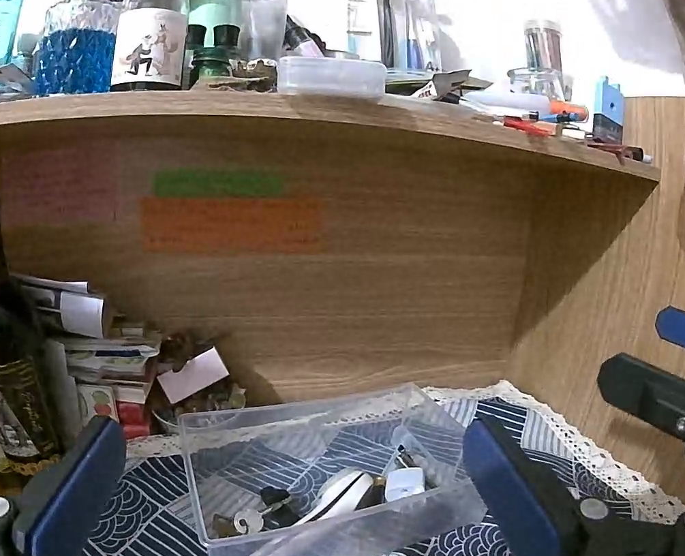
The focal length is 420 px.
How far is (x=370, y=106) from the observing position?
0.818 ft

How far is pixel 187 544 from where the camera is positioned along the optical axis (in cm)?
27.8

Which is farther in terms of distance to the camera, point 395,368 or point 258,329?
point 395,368

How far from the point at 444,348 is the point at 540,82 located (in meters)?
0.380

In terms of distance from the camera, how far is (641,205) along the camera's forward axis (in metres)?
0.381

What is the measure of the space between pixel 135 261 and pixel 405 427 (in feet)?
1.189

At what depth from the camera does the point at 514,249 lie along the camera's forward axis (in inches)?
22.72

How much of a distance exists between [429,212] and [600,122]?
0.248 metres

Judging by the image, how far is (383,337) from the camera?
55.3 cm

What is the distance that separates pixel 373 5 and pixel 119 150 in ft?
1.054

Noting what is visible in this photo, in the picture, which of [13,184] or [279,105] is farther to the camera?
[13,184]

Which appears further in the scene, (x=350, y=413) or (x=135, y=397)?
(x=350, y=413)

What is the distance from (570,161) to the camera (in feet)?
1.070

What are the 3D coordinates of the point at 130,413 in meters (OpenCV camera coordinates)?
(-0.209, 0.134, 0.363)

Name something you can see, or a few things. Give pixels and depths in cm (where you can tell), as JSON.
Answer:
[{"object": "small silver key", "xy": [246, 521], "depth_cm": 31.1}, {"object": "clear rectangular plastic bin", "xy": [330, 489]}, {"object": "dark green wine bottle", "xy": [3, 339], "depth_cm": 23.9}]

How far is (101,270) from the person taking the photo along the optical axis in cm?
41.9

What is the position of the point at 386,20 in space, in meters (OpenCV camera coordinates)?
(0.057, -0.287, 0.403)

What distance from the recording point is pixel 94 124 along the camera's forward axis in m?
0.237
